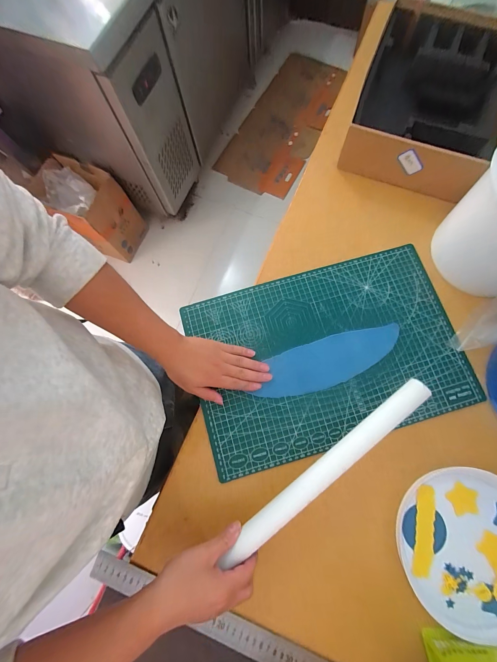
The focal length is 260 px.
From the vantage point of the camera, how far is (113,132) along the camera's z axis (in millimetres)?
879

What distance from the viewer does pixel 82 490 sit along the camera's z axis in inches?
8.24

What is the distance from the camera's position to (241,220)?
1.445 metres

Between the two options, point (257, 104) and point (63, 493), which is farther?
point (257, 104)

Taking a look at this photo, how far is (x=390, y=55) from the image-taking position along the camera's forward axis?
53.9 cm

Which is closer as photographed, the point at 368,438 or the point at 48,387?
the point at 48,387

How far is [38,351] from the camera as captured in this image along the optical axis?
0.220 m

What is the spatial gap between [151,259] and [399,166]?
1.244 metres

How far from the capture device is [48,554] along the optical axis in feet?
0.690

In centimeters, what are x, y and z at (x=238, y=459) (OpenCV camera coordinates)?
(-1.5, 20.1, 39.7)

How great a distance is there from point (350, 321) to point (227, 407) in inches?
10.05

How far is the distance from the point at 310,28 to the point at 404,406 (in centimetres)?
248.5

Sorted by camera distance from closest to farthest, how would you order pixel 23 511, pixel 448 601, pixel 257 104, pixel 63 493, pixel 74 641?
pixel 23 511 < pixel 63 493 < pixel 74 641 < pixel 448 601 < pixel 257 104

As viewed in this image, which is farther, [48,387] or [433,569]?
[433,569]

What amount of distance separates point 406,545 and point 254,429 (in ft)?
0.883

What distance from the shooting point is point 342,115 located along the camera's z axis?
1.783 ft

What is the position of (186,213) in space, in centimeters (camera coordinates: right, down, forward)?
(-32.7, -63.0, 145.4)

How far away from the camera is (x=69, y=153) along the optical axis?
1.082 meters

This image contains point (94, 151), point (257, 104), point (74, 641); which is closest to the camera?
point (74, 641)

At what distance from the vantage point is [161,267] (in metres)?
1.446

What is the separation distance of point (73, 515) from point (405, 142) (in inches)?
25.70

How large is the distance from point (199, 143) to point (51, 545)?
5.052ft

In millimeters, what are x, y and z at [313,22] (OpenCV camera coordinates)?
(414, -1932, 1703)
